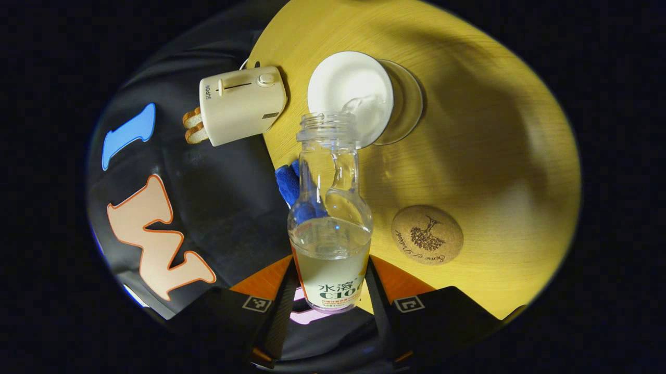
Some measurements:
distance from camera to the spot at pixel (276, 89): 23.4 cm
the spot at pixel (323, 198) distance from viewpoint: 8.9 cm
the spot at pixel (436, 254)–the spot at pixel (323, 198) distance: 15.2 cm
